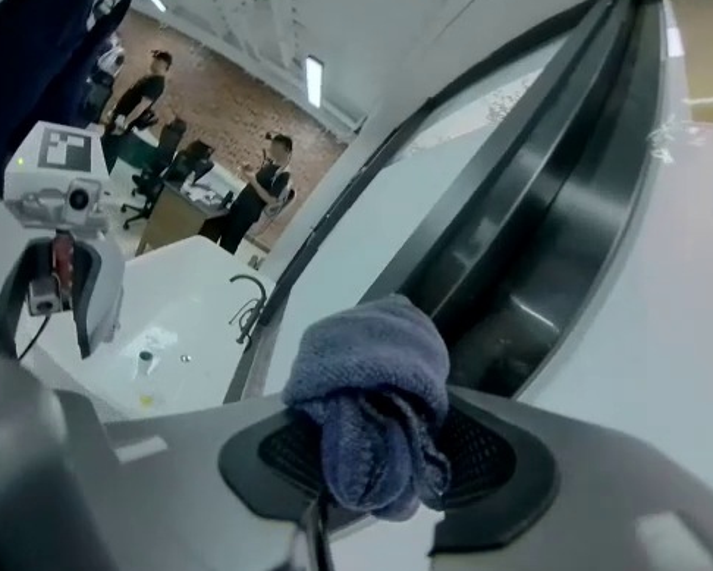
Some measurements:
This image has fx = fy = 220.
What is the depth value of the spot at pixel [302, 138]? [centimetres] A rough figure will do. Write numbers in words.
Three hundred thirty-seven centimetres.
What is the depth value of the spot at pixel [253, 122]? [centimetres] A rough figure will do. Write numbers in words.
Three hundred fourteen centimetres.
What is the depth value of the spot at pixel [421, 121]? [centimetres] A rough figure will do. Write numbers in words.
One hundred fifty-three centimetres.
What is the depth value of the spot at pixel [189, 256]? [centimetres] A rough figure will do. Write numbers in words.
One hundred forty-three centimetres.
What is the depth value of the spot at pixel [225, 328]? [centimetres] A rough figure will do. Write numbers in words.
One hundred forty-four centimetres.
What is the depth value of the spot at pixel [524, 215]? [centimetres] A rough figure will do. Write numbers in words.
Sixteen centimetres.
